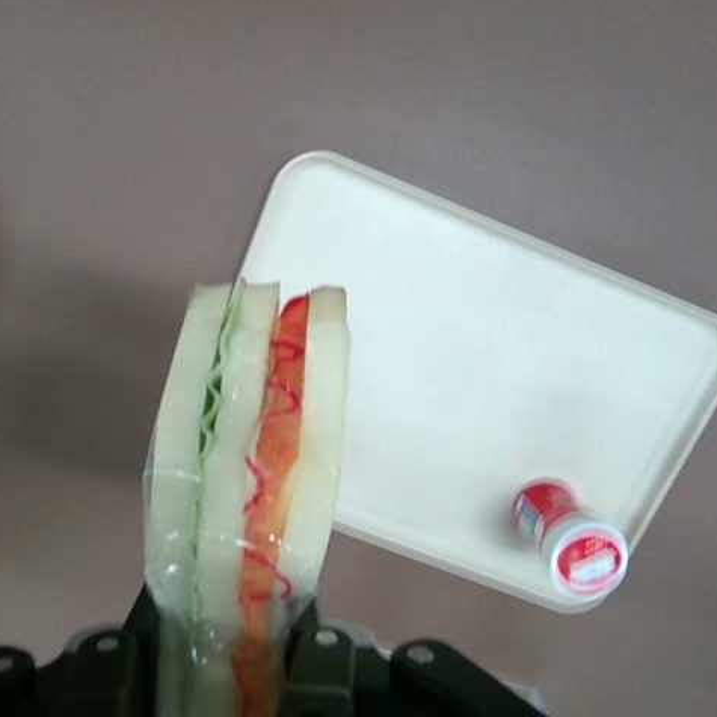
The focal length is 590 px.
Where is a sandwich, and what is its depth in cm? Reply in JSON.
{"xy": [249, 430], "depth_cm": 13.8}
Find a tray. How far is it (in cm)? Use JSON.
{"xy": [513, 363], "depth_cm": 45.2}
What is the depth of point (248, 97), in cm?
41.7
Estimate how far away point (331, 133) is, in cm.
42.1
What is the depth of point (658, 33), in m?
0.40
